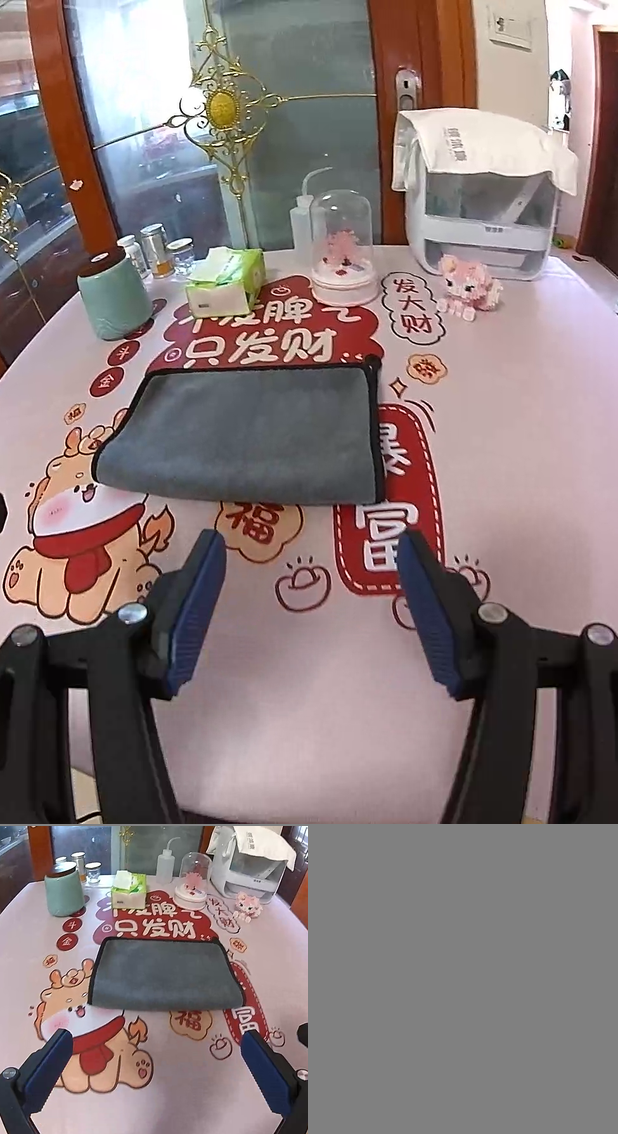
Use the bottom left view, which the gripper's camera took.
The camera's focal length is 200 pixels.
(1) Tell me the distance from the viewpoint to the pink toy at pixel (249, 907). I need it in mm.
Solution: 552 mm
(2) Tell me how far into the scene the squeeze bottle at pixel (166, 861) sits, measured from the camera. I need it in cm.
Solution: 62.8 cm
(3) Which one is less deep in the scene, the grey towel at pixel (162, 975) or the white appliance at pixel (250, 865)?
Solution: the grey towel
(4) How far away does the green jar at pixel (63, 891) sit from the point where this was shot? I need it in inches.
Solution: 17.9 in
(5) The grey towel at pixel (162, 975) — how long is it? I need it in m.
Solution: 0.295 m
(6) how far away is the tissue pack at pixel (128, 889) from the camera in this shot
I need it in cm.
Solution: 51.5 cm
